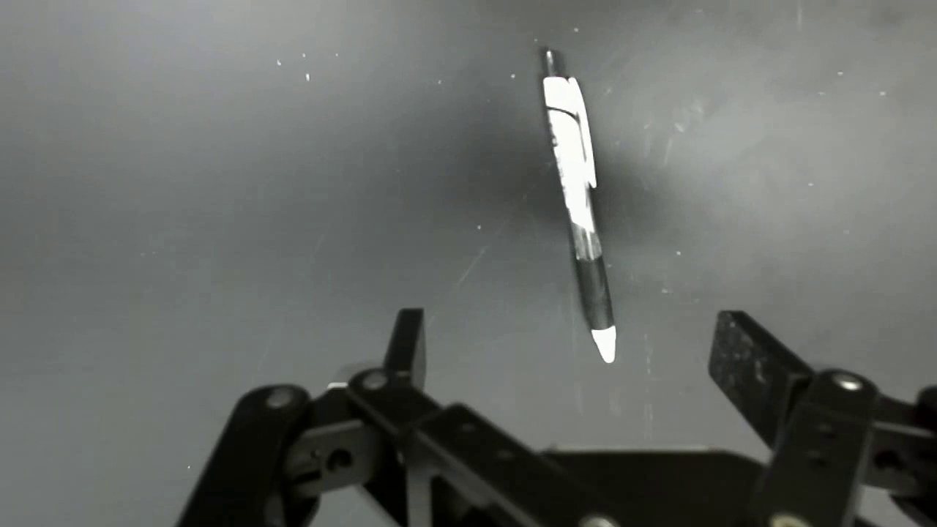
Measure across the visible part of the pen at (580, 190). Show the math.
Real size ≈ 14.6 cm
Endpoints: (554, 52), (612, 361)
Size in the image = √((612 - 554)² + (361 - 52)²) = 314 px
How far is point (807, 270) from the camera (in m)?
0.238
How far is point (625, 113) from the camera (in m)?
0.220
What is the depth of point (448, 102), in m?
0.224
